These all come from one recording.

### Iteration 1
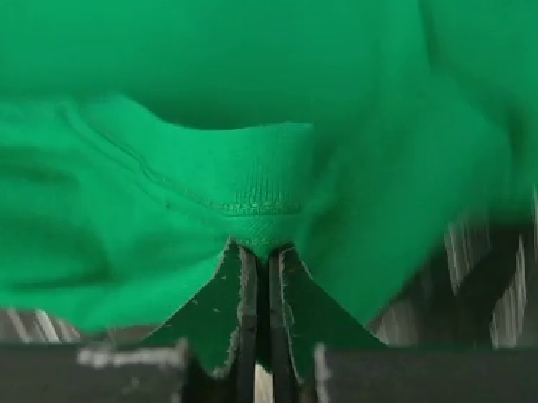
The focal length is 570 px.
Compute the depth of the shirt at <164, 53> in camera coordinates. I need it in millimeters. About 319 millimetres from the camera.

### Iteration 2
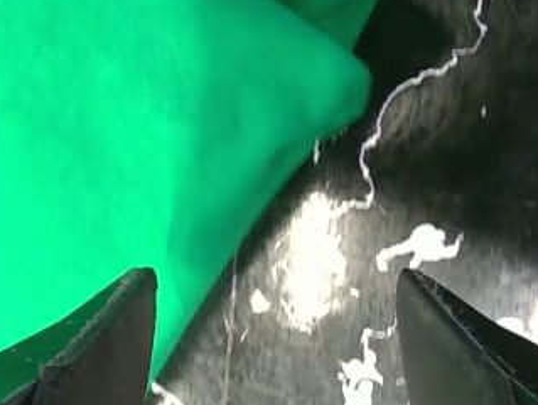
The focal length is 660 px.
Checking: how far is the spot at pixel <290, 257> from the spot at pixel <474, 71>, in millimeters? Looks like 72 millimetres.
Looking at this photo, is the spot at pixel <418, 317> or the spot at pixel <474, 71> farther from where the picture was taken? The spot at pixel <474, 71>, by depth.
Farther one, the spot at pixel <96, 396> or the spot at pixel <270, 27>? Looks like the spot at pixel <270, 27>.
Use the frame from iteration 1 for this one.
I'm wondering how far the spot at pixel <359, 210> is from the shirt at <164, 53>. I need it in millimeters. ~146 millimetres
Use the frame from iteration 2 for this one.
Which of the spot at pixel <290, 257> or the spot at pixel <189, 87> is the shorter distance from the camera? The spot at pixel <189, 87>, it seems.
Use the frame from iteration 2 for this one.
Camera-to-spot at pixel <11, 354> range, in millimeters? 97 millimetres from the camera.
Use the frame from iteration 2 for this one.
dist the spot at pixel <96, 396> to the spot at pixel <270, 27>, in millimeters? Just about 82 millimetres.
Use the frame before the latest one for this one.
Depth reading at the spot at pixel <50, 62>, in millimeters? Approximately 346 millimetres.
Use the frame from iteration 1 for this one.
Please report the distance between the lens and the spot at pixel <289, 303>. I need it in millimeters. Somewhere near 97 millimetres.
